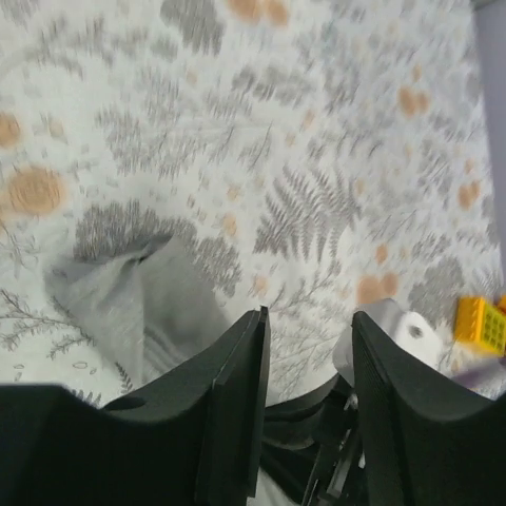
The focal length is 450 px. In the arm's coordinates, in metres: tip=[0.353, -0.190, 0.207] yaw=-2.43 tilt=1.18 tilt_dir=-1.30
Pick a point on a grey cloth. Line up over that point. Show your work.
Grey cloth: at (136, 297)
Spot straight below the gripper: (103, 312)
Error right in the picture ~ 0.017 m
Error up in the picture ~ 0.009 m
Picture right, in the arm's axes = (cos(yaw), sin(yaw)) = (cos(-2.43), sin(-2.43)) = (-0.757, -0.653)
Picture up, in the arm's axes = (-sin(yaw), cos(yaw)) = (0.653, -0.757)
Move = error right * picture right + error up * picture up = 0.017 * (-0.757, -0.653) + 0.009 * (0.653, -0.757) = (-0.007, -0.018) m
Goal = tip + move = (0.353, -0.190) + (-0.007, -0.018) = (0.346, -0.208) m
Distance to move = sqrt((-0.007)**2 + (-0.018)**2) = 0.019 m
Lined up to begin with (within 0.02 m)? 0.019 < 0.02, so yes
